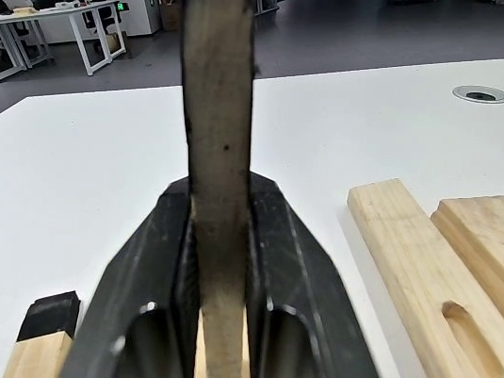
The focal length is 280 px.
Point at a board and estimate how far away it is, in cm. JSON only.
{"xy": [461, 336], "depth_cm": 13.4}
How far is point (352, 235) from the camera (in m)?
0.210
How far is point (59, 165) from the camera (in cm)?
33.2
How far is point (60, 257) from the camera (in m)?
0.221
